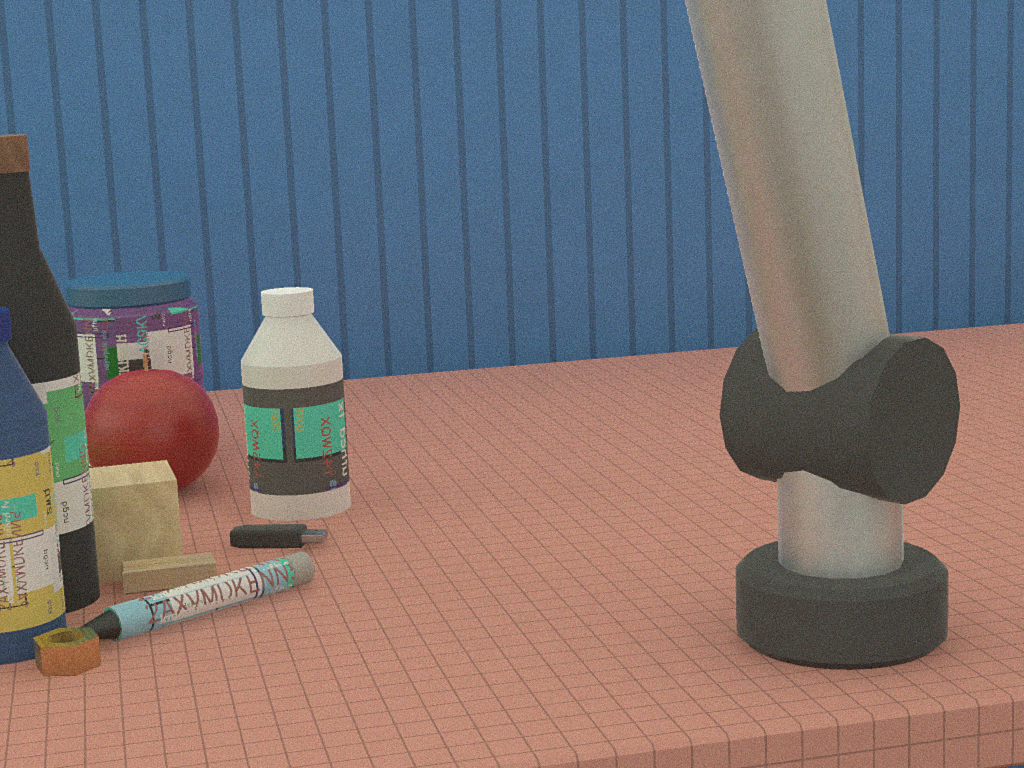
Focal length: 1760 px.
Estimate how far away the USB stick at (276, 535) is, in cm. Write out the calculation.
True size ≈ 5.4 cm
Edges: (230, 536), (327, 535)
Apparent size = sqrt((327 - 230)^2 + (536 - 535)^2) = 97 px
Depth = focal length * true size / apparent size = 1760 * 5.4 / 97 = 98.0 cm
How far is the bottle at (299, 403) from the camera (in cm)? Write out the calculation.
True size ≈ 5.7 cm
Edges: (244, 407), (344, 400)
Apparent size = sqrt((344 - 244)^2 + (407 - 400)^2) = 100 px
Depth = focal length * true size / apparent size = 1760 * 5.7 / 100 = 100.3 cm
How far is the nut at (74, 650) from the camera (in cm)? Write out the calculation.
True size ≈ 2.7 cm
Edges: (35, 654), (99, 649)
Apparent size = sqrt((99 - 35)^2 + (654 - 649)^2) = 64 px
Depth = focal length * true size / apparent size = 1760 * 2.7 / 64 = 74.2 cm
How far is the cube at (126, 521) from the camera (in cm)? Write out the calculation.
True size ≈ 4.3 cm
Edges: (94, 525), (179, 517)
Apparent size = sqrt((179 - 94)^2 + (525 - 517)^2) = 85 px
Depth = focal length * true size / apparent size = 1760 * 4.3 / 85 = 89.0 cm
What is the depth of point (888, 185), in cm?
162.3
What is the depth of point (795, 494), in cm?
75.1
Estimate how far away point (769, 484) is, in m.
1.052
